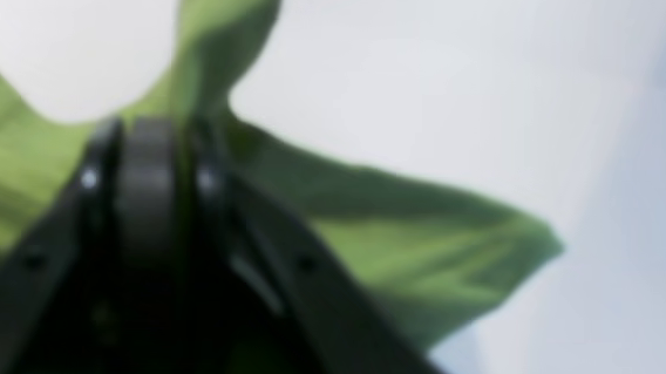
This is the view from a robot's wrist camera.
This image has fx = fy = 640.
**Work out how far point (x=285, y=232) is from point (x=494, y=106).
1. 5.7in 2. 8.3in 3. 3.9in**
2. 8.3in

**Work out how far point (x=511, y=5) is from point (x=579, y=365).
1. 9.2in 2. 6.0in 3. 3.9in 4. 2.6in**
2. 6.0in

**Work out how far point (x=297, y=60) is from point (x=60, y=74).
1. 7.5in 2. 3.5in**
2. 3.5in

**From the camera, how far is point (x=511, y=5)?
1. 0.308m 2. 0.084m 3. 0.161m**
1. 0.308m

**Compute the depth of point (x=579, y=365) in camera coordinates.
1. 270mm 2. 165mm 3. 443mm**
1. 270mm

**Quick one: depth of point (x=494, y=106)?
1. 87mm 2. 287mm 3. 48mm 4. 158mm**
2. 287mm

